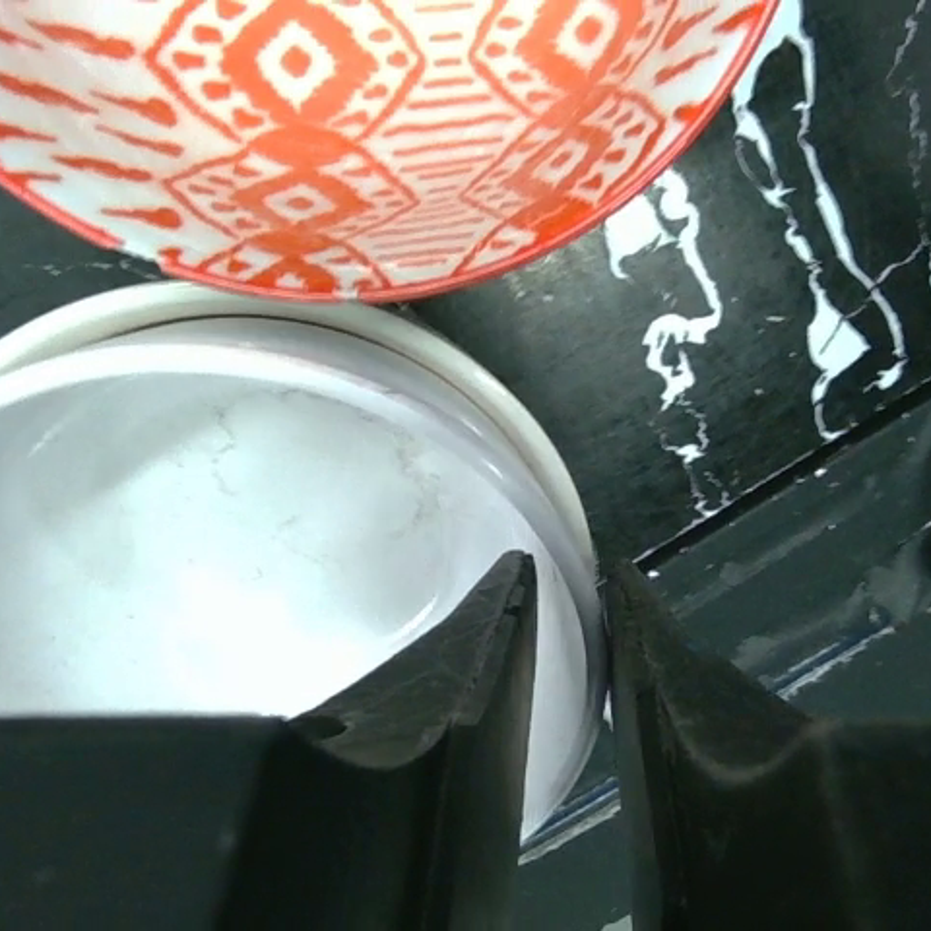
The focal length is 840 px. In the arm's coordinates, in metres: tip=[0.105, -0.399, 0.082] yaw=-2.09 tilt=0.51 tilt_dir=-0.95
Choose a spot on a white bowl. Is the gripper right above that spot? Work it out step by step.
White bowl: at (181, 518)
Going straight down, the gripper lands at: (566, 572)
Error right in the image ≈ -0.070 m
Error up in the image ≈ 0.003 m
Image right, in the arm's axes = (cos(yaw), sin(yaw)) = (cos(-2.09), sin(-2.09)) = (-0.496, -0.868)
Image up, in the arm's axes = (-sin(yaw), cos(yaw)) = (0.868, -0.496)
Move = error right × image right + error up × image up = -0.070 × (-0.496, -0.868) + 0.003 × (0.868, -0.496) = (0.037, 0.059) m
Goal = tip + move = (0.105, -0.399) + (0.037, 0.059) = (0.142, -0.340) m
Length of the move = √(0.037² + 0.059²) = 0.070 m
Lined up (within 0.02 m)? 0.070 ≥ 0.02, so no
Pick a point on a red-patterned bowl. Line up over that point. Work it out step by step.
Red-patterned bowl: at (307, 146)
Going straight down, the gripper lands at: (566, 572)
Error right in the image ≈ -0.038 m
Error up in the image ≈ 0.070 m
Image right, in the arm's axes = (cos(yaw), sin(yaw)) = (cos(-2.09), sin(-2.09)) = (-0.496, -0.868)
Image up, in the arm's axes = (-sin(yaw), cos(yaw)) = (0.868, -0.496)
Move = error right × image right + error up × image up = -0.038 × (-0.496, -0.868) + 0.070 × (0.868, -0.496) = (0.080, -0.002) m
Goal = tip + move = (0.105, -0.399) + (0.080, -0.002) = (0.185, -0.401) m
Length of the move = √(0.080² + (-0.002)²) = 0.080 m
Lined up before the move (within 0.02 m)? 0.080 ≥ 0.02, so no
